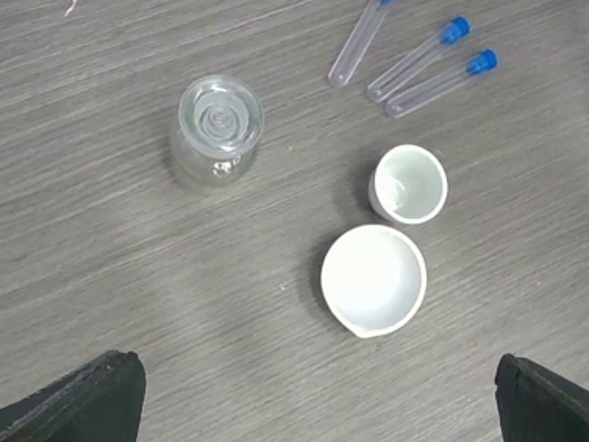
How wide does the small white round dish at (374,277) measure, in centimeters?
6.4

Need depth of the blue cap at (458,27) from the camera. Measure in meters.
0.394

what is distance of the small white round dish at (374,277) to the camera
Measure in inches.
14.7

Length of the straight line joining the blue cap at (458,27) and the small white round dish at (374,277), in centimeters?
17.3

